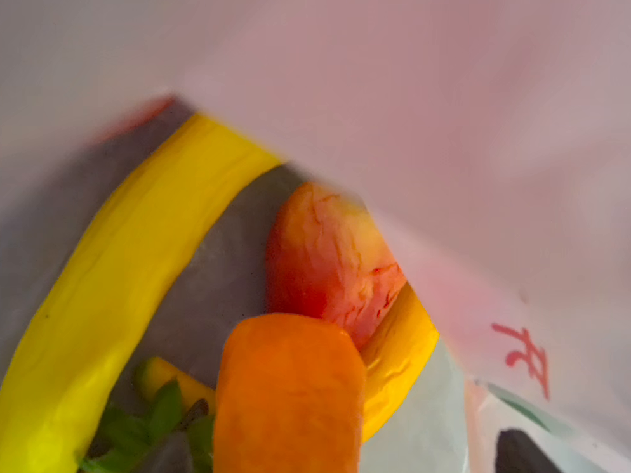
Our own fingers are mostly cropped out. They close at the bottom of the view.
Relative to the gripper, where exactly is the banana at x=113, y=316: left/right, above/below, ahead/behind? left by 2.3 in / up by 0.5 in / forward by 1.2 in
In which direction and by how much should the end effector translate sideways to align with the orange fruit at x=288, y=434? left by 0.4 in
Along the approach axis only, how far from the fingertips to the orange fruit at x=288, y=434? 0.5 in
